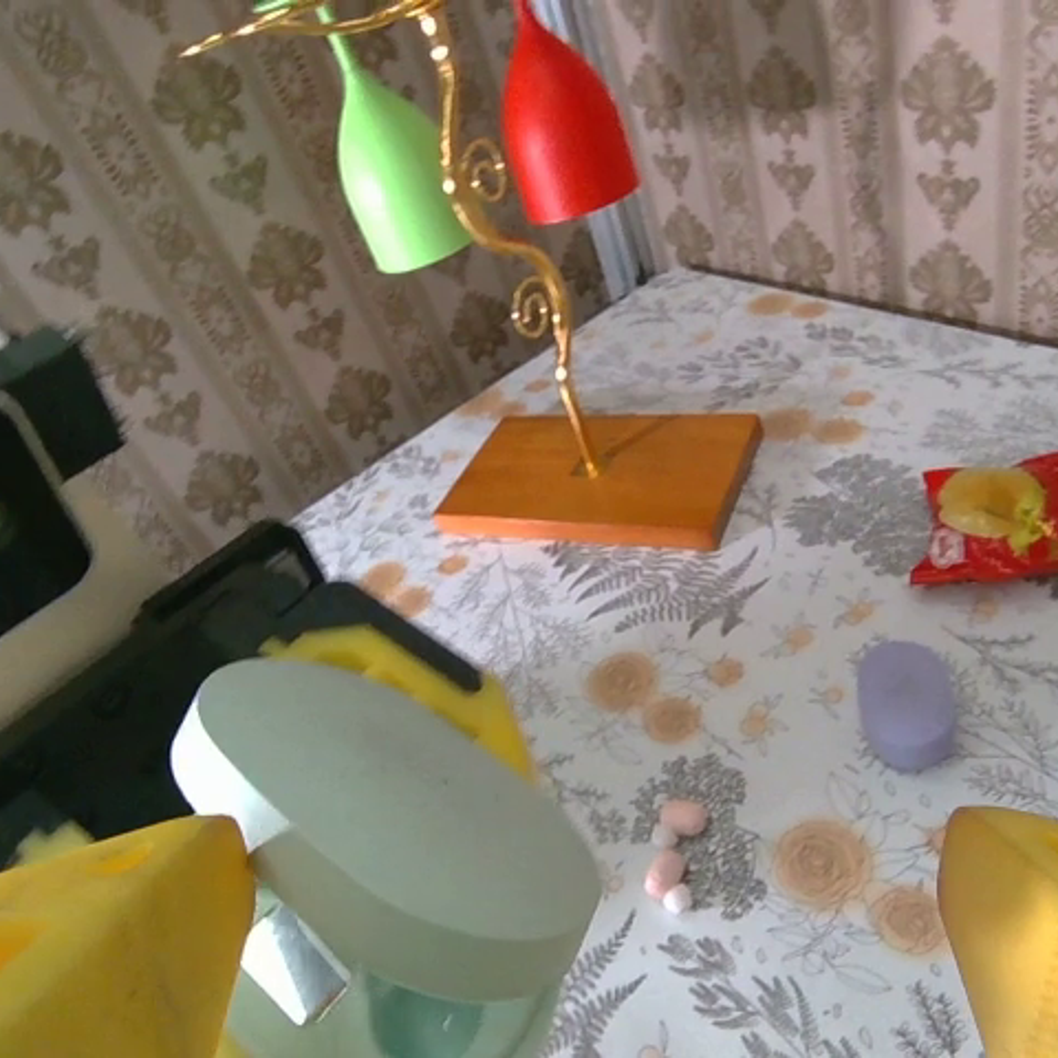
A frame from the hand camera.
- To keep the red snack packet at x=999, y=512 in the shot while discarding one half, right or left, which half goes? Format: JSON
- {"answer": "left"}
- If the image were flipped top to bottom before planning, on which side, right or left, would the red snack packet at x=999, y=512 appear? Format: JSON
- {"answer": "right"}
